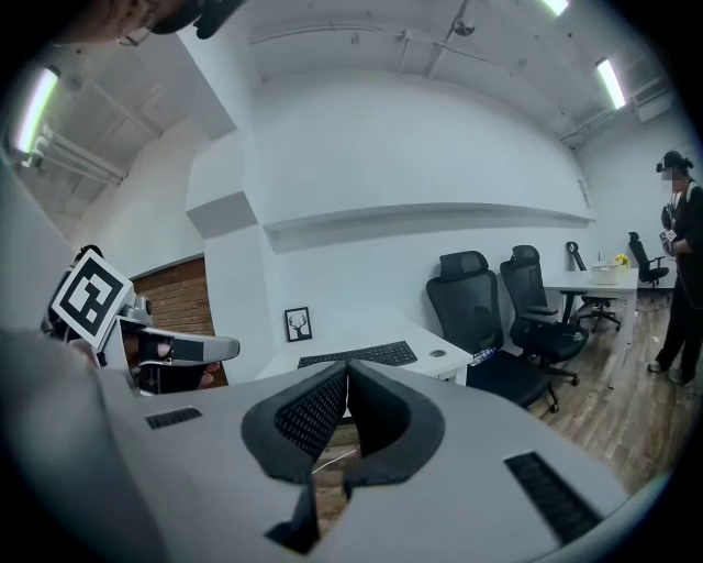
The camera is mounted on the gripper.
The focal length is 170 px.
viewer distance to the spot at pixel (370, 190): 906mm
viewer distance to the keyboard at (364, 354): 612mm
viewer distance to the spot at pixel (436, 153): 940mm
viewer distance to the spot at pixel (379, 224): 1067mm
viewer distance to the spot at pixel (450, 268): 972mm
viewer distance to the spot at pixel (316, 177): 892mm
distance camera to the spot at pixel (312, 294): 1032mm
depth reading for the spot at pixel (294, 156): 889mm
